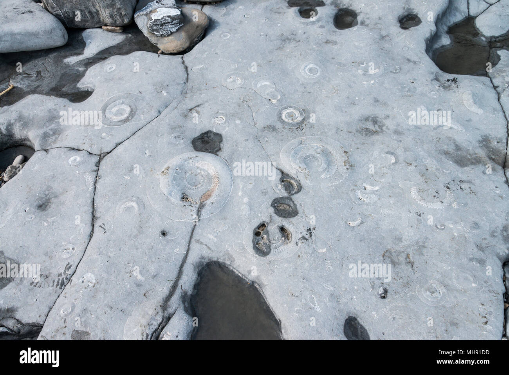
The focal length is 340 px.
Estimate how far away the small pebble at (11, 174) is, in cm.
385.2
